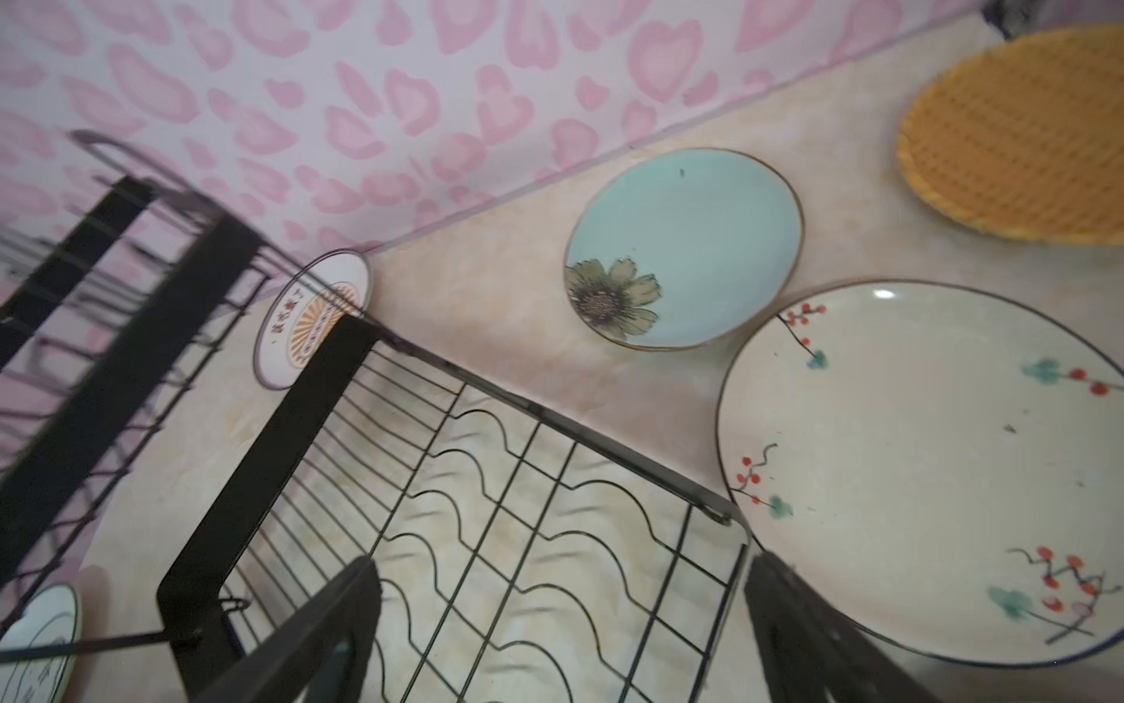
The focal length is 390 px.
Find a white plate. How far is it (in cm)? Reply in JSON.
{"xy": [922, 416], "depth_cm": 23.3}
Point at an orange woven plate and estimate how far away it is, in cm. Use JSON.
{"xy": [1013, 133], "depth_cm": 27.2}
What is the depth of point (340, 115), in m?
0.441
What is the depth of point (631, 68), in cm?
40.5
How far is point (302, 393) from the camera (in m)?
0.396
